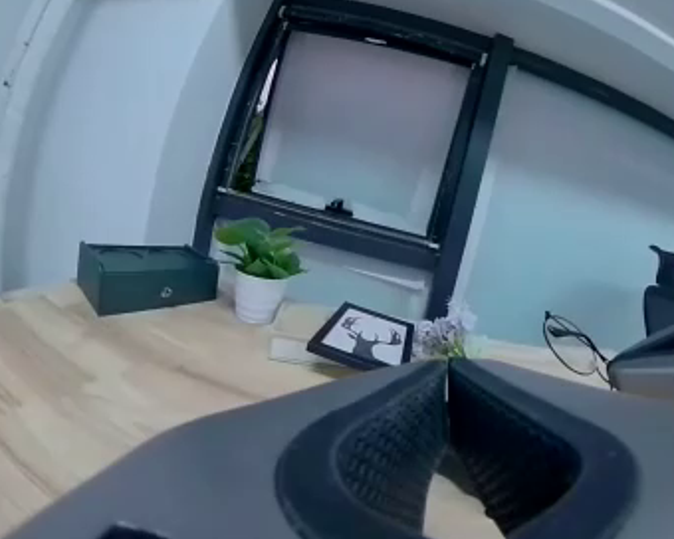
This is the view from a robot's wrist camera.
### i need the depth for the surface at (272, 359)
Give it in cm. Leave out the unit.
50.8

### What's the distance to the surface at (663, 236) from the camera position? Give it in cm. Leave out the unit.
84.2

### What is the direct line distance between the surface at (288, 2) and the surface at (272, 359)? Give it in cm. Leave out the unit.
124.0

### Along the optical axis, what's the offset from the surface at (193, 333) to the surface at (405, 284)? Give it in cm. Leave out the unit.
56.7

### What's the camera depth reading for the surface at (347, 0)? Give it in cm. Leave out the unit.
91.4

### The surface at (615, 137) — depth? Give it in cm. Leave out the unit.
81.4

